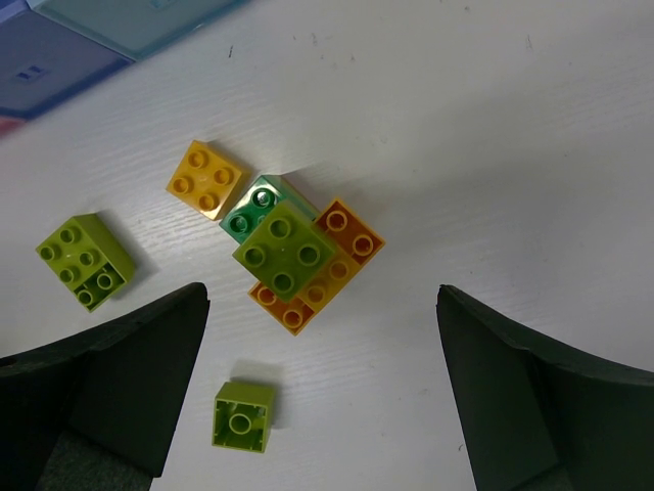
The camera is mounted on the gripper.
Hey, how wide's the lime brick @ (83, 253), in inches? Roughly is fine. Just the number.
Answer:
2
